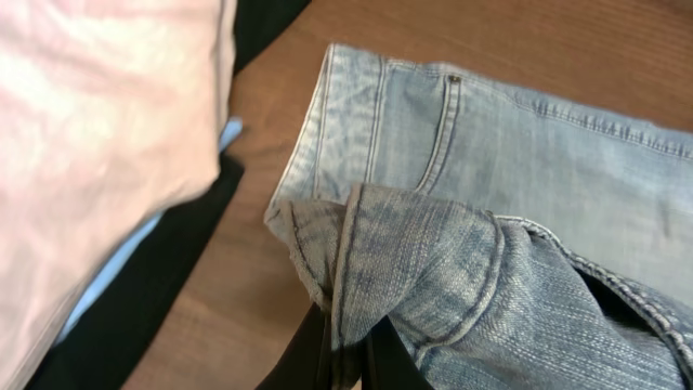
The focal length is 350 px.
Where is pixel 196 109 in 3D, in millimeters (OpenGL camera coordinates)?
(-93, 53, -215)

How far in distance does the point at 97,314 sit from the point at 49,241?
5.3 centimetres

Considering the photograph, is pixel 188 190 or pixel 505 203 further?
pixel 505 203

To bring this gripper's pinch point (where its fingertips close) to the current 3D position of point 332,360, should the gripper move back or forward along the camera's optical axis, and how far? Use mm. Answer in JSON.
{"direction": "back", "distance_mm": 19}

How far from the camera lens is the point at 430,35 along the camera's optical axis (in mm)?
283

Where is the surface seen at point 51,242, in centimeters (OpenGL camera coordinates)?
(-17.0, -2.6, -20.0)

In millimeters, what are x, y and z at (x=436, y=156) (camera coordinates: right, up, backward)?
(65, 29, -257)

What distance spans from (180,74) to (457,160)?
0.196m

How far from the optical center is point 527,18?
29.4cm

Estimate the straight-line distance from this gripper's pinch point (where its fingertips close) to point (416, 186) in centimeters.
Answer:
16.6

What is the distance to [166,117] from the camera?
21.2cm

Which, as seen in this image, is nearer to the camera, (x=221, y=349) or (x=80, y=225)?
(x=80, y=225)

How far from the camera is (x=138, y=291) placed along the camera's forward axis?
0.221 m

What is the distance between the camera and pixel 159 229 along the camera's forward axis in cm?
22.7

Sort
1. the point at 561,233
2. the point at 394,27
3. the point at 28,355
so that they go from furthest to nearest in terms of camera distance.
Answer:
1. the point at 394,27
2. the point at 561,233
3. the point at 28,355

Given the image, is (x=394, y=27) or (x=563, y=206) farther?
(x=394, y=27)

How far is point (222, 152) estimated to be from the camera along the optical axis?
0.817 feet

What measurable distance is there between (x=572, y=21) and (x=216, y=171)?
0.315 metres

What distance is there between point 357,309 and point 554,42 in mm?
311

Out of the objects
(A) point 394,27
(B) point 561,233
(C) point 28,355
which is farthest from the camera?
(A) point 394,27

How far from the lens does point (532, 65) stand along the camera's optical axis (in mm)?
286

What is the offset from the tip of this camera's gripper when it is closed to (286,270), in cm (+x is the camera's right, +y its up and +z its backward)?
(-4.1, -1.7, -14.5)

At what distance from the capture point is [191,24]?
23.0cm

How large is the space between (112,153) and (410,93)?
203mm

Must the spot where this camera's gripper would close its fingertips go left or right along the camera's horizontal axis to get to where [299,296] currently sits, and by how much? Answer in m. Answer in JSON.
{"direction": "left", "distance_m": 0.032}

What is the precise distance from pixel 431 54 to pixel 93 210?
0.259 metres

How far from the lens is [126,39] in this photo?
221 mm
